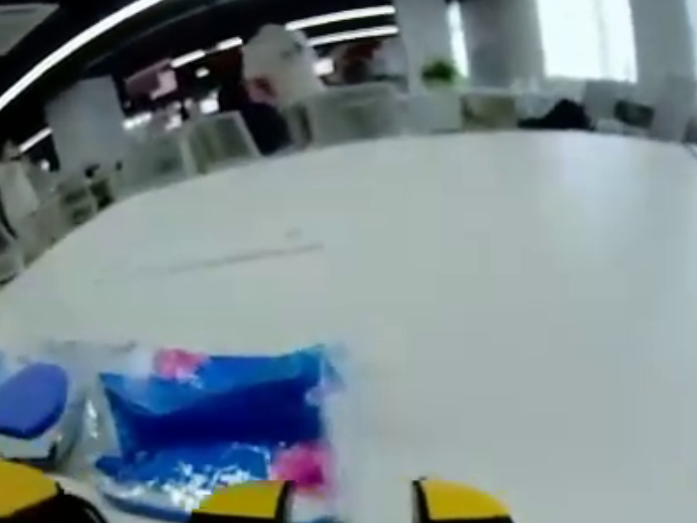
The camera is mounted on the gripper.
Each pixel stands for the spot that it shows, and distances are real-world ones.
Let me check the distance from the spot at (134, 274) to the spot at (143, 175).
My estimate is 2737 millimetres.
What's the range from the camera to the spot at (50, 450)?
About 145 millimetres.
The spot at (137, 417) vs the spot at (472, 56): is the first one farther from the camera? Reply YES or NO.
NO.
